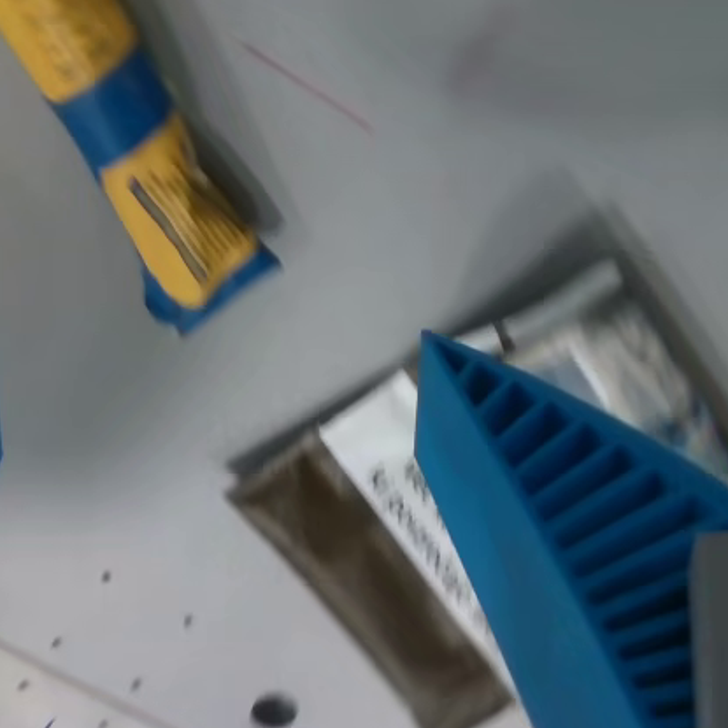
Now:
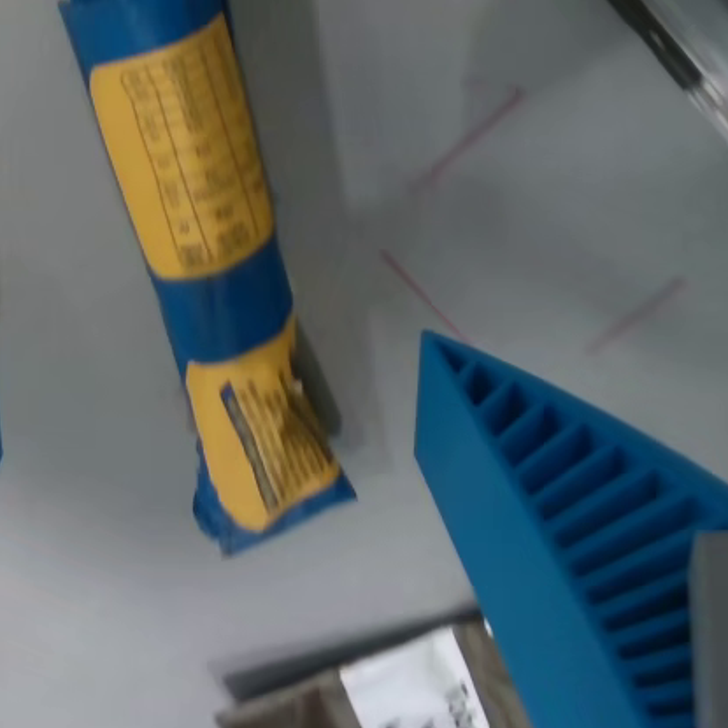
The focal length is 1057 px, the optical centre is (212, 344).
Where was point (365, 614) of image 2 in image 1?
[329, 377]
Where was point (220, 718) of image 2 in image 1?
[229, 494]
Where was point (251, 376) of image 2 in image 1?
[150, 167]
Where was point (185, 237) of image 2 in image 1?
[58, 58]
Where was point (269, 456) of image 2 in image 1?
[187, 235]
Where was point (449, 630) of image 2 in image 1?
[404, 374]
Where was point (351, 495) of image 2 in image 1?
[276, 263]
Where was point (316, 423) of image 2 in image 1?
[228, 206]
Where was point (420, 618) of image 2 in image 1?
[376, 370]
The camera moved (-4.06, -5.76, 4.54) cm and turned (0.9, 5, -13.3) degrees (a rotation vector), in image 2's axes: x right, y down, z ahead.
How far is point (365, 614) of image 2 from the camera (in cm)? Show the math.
Match in image 1: (329, 377)
Lens distortion: small
Corrected for the turn = (329, 377) rotated by (-0.9, -5, 13.3) degrees = (225, 409)
Disparity in y = 409 − 614 = -205 px
Pixels from centre = 409 − 344 = 65 px
Depth = (focal length × move down − pixels from centre × move ahead) ÷ disparity = (1057 × (-5.76) − 65 × 4.54) ÷ (-205) = (-6088.32 − 295.1) ÷ (-205) = -6383.42 ÷ (-205) = 31.1 cm
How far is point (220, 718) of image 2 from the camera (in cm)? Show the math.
Match in image 1: (229, 494)
Lens distortion: small
Corrected for the turn = (229, 494) rotated by (-0.9, -5, 13.3) degrees = (100, 501)
Disparity in y = 501 − 718 = -217 px
Pixels from centre = 501 − 344 = 157 px
Depth = (focal length × move down − pixels from centre × move ahead) ÷ disparity = (1057 × (-5.76) − 157 × 4.54) ÷ (-217) = (-6088.32 − 712.78) ÷ (-217) = -6801.1 ÷ (-217) = 31.3 cm
